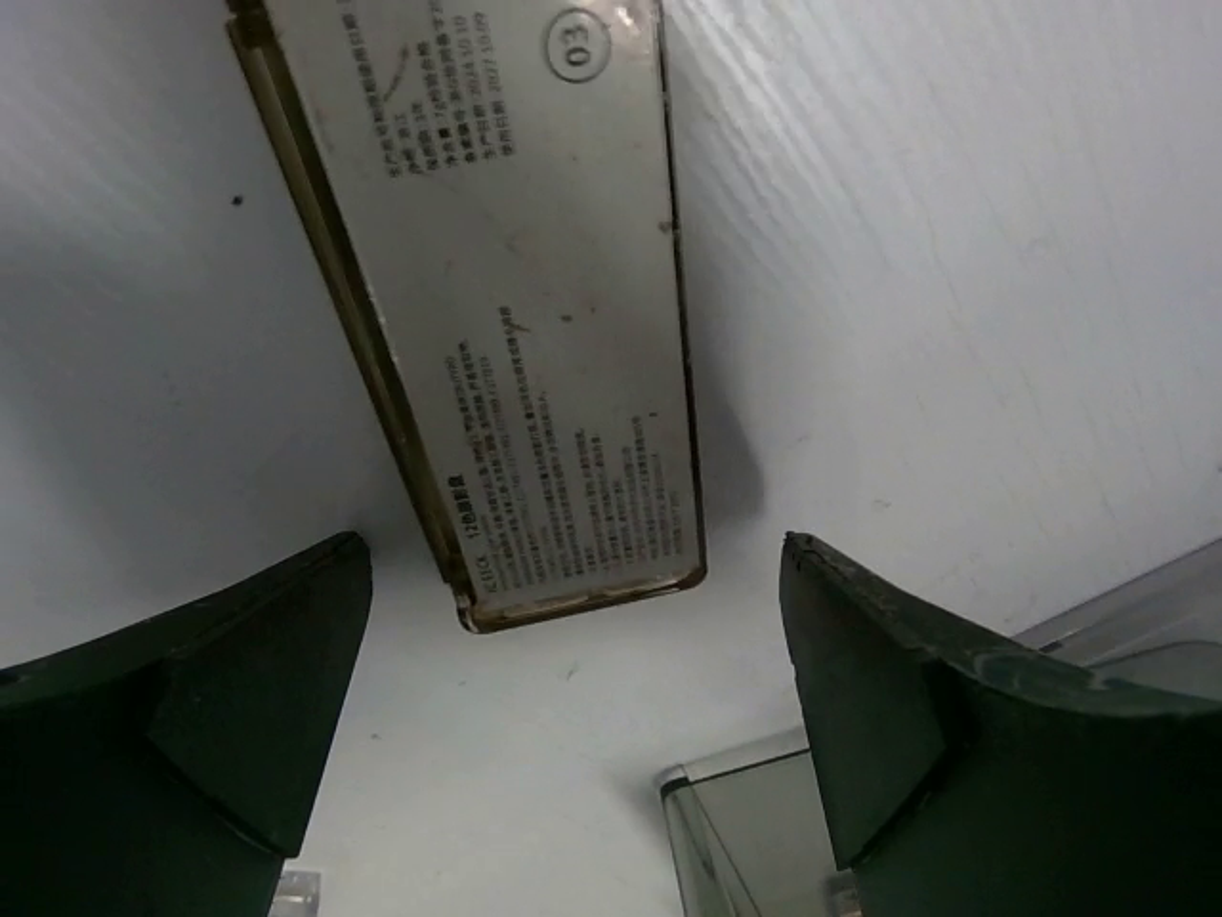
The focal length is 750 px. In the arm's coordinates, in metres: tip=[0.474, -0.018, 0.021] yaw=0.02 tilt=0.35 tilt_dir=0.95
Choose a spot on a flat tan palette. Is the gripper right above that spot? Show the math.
Flat tan palette: pixel (516, 287)
Spot straight below the gripper: (569, 550)
Offset right in the image ≈ -0.007 m
Offset up in the image ≈ 0.057 m
Image right, in the arm's axes = (cos(yaw), sin(yaw)) = (cos(0.02), sin(0.02)) = (1.000, 0.020)
Image up, in the arm's axes = (-sin(yaw), cos(yaw)) = (-0.020, 1.000)
Move = offset right * image right + offset up * image up = -0.007 * (1.000, 0.020) + 0.057 * (-0.020, 1.000) = (-0.008, 0.057) m
New position = tip + move = (0.474, -0.018) + (-0.008, 0.057) = (0.466, 0.039) m
Distance to move = sqrt((-0.008)^2 + 0.057^2) = 0.058 m
Lined up (within 0.02 m)? 0.058 >= 0.02, so no
